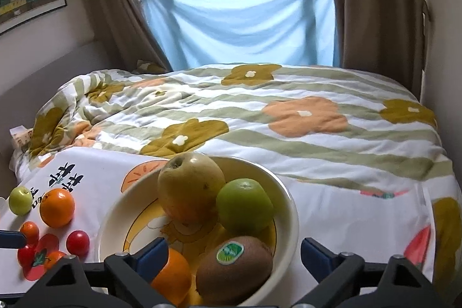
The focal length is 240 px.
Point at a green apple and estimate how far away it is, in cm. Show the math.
Pixel: (244, 206)
Edges: (227, 183), (259, 231)
Apparent size = √((259 - 227)² + (231 - 183)²) = 58 px
Actual size ≈ 5.2 cm
Distance from the camera = focal length · actual size / apparent size = 240 · 5.2 / 58 = 21.5 cm
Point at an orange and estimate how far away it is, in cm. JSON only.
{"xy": [58, 203], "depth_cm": 26.7}
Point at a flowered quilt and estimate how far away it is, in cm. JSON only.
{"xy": [324, 125], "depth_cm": 67.8}
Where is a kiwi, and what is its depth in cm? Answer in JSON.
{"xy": [230, 274], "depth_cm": 16.5}
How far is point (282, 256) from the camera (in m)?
0.18
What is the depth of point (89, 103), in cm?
109.7
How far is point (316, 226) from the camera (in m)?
0.23
